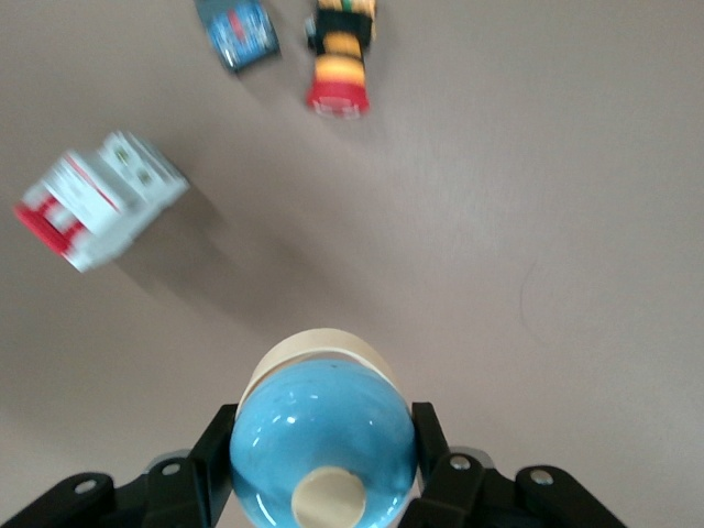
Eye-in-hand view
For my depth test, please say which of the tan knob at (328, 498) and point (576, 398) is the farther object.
point (576, 398)

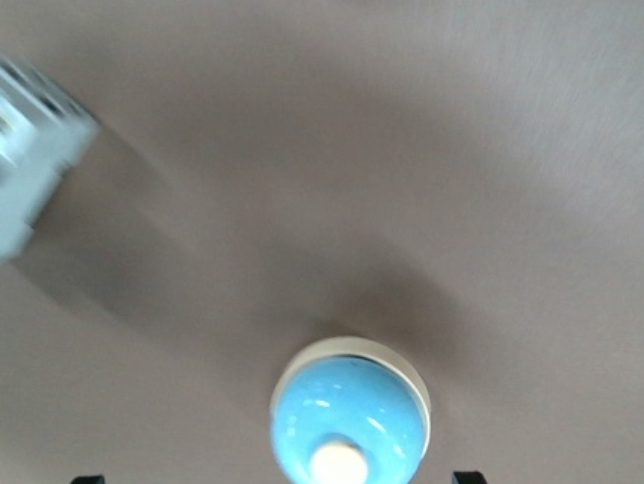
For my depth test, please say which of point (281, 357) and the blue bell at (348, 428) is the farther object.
point (281, 357)

